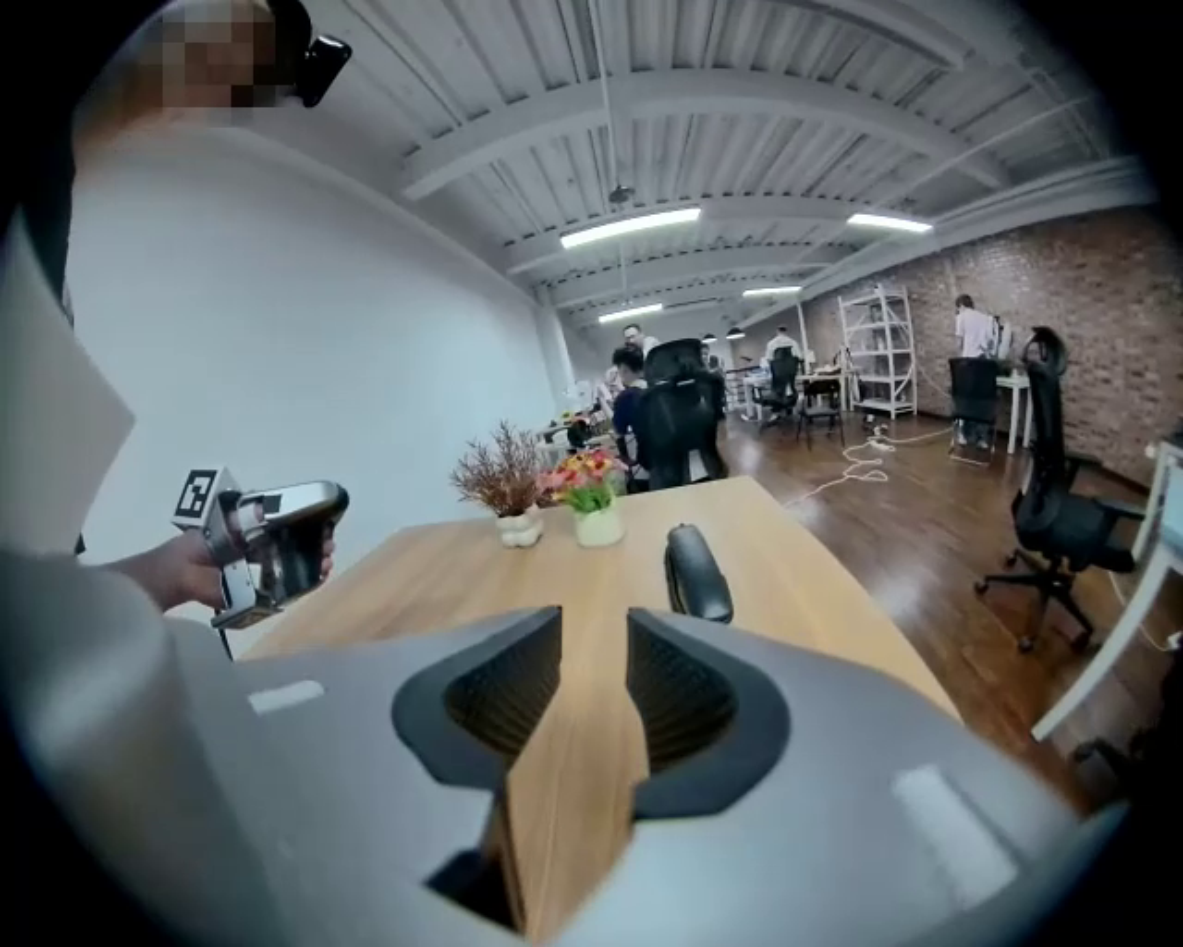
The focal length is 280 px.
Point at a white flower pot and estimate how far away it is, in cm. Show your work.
Position in the image: (601, 528)
Opposite edges: (575, 533), (621, 521)
Size in the image = √((621 - 575)² + (533 - 521)²) = 48 px
Actual size ≈ 9.7 cm
Depth = focal length × actual size / size in the image = 280 × 9.7 / 48 = 56.6 cm
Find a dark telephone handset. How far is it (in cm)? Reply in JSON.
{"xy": [699, 592], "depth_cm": 31.4}
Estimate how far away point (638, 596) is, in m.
0.40
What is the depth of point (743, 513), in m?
0.54
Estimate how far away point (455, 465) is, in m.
1.86
